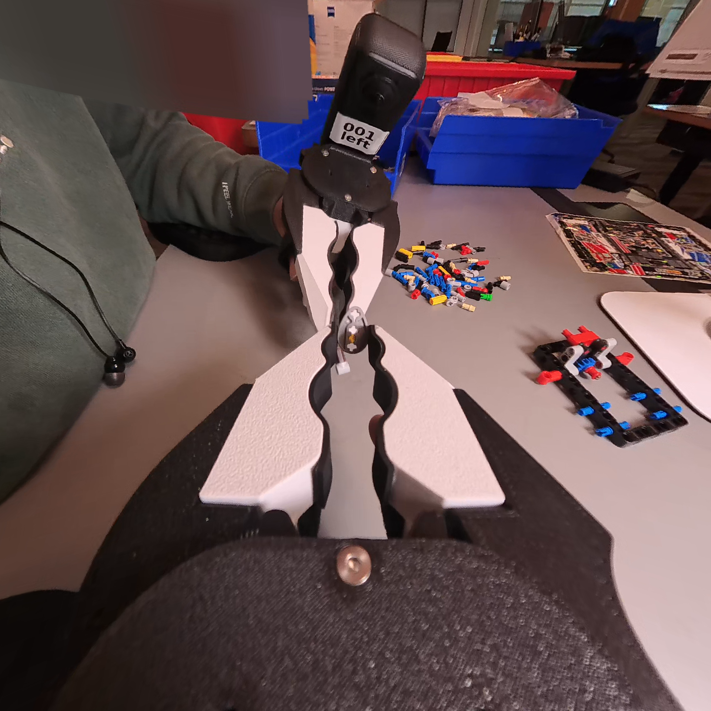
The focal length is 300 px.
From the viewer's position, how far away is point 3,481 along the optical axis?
6.46 inches

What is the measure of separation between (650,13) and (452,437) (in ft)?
23.726

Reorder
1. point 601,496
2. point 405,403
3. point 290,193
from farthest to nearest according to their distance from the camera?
point 290,193
point 601,496
point 405,403

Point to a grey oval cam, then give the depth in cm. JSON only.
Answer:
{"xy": [352, 331], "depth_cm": 14.3}

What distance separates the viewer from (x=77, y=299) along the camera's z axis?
8.17 inches

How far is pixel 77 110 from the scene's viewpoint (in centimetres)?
23.0

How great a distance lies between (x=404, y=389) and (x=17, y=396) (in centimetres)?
21.5

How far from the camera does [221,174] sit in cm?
31.4

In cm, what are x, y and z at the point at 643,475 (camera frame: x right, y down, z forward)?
(17.8, 7.4, 18.4)

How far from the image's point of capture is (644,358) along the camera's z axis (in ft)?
0.833

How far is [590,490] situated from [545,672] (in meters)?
0.184

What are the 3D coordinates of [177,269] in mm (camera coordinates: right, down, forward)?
(-198, -95, 332)

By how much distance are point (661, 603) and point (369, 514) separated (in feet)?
0.472

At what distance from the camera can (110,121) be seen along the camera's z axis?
282 mm

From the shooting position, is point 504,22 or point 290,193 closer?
point 290,193

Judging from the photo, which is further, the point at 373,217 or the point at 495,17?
the point at 495,17

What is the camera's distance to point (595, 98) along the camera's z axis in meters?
2.635

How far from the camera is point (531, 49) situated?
8.848ft
